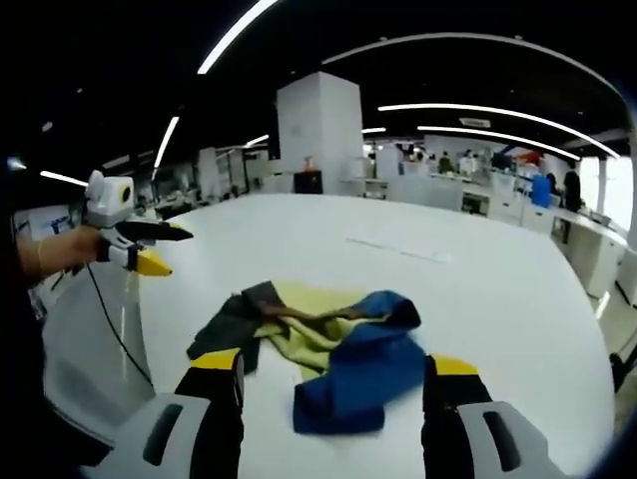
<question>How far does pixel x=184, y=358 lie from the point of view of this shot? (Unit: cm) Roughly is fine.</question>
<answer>22 cm or so.</answer>
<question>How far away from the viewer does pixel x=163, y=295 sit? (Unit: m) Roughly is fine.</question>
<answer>Roughly 0.38 m from the viewpoint.</answer>
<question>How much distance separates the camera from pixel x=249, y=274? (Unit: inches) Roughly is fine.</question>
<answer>It's about 18 in away.</answer>
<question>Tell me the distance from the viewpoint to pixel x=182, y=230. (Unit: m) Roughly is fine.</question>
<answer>It's 0.27 m away.</answer>
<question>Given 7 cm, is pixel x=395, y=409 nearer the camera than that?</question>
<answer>Nope.</answer>
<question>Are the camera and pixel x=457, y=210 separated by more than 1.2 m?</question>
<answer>Nope.</answer>
